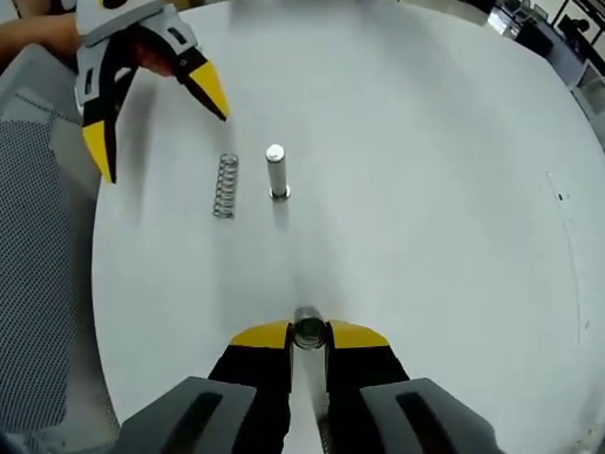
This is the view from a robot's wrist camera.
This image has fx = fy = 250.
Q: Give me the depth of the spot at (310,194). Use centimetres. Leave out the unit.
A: 19.7
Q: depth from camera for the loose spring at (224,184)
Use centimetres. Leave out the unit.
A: 19.5
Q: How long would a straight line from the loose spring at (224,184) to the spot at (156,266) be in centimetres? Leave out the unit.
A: 8.9
